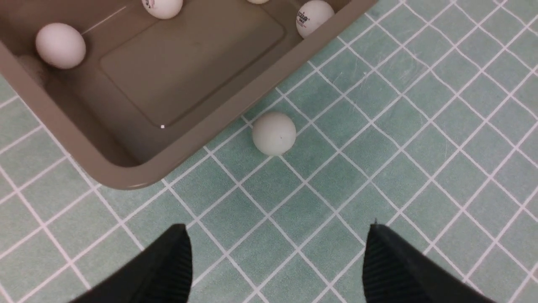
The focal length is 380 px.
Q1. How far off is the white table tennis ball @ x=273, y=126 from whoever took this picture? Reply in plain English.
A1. 0.326 metres, roughly.

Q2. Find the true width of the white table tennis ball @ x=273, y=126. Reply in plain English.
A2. 0.038 metres wide.

